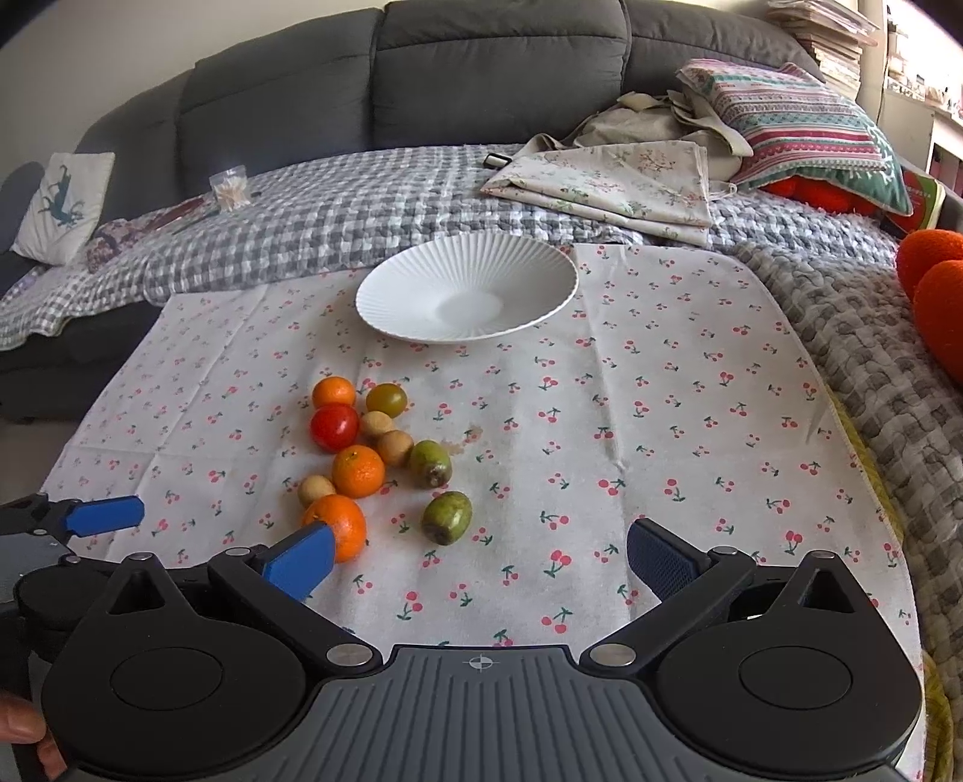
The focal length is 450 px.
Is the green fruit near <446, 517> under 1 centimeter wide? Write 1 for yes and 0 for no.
0

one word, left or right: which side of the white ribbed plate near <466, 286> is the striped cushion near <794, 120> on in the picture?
right

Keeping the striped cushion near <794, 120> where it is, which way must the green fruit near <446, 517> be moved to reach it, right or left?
right

